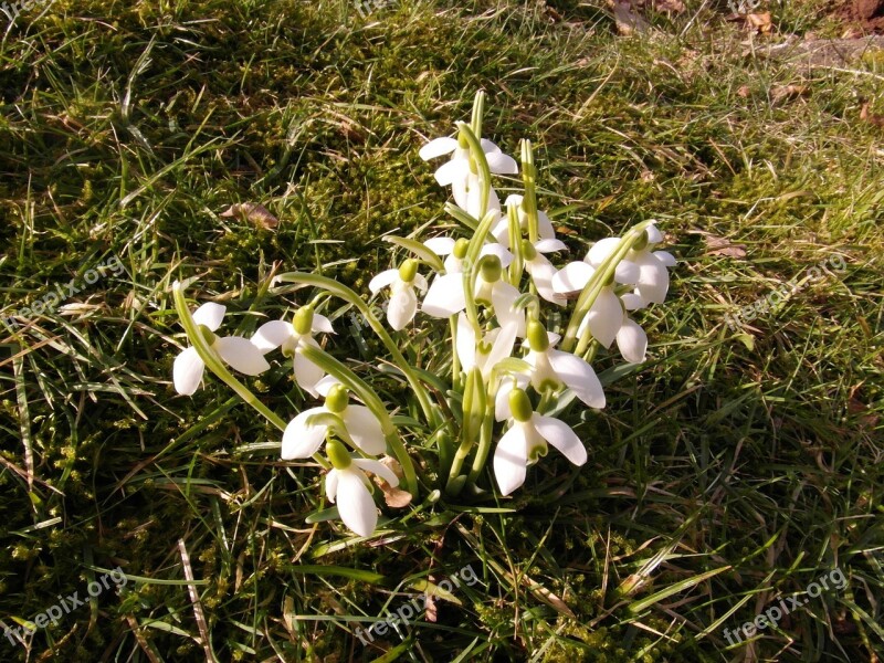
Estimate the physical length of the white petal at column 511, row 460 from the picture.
2.3 cm
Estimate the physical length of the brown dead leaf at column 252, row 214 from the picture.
2.8 cm
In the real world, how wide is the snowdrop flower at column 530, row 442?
3.1 cm
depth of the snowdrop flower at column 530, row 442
32.8 cm
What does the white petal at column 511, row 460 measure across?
1.1 cm
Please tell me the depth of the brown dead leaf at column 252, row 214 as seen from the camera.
52.1 cm
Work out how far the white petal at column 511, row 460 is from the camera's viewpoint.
32.7 cm
